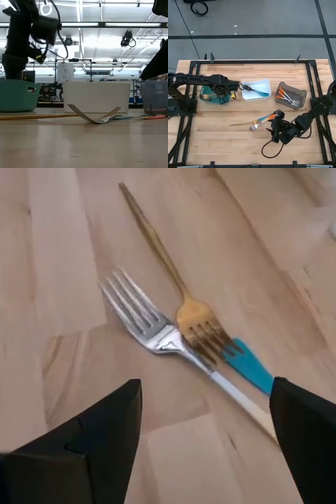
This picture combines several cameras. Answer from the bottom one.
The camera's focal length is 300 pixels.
vertical error from the gripper's centerline to the gold fork seen at (165,261), wrist view: Up: 3 cm
the gold fork seen at (165,261) lateral displacement from the jaws: Left: 2 cm
required lateral move for the silver fork seen at (141,318): Left
